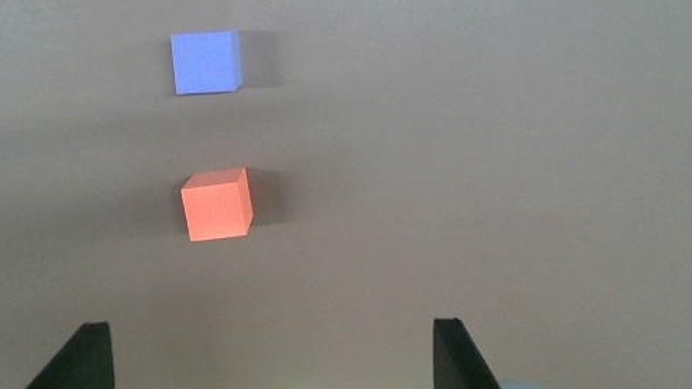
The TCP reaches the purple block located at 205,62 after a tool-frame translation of 90 mm to the left, 83 mm up and 399 mm forward.
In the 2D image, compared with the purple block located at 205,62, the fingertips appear lower.
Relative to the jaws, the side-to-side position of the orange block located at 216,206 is 84 mm to the left.
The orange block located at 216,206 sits 578 mm from the camera.
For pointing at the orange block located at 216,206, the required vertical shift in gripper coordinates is down.
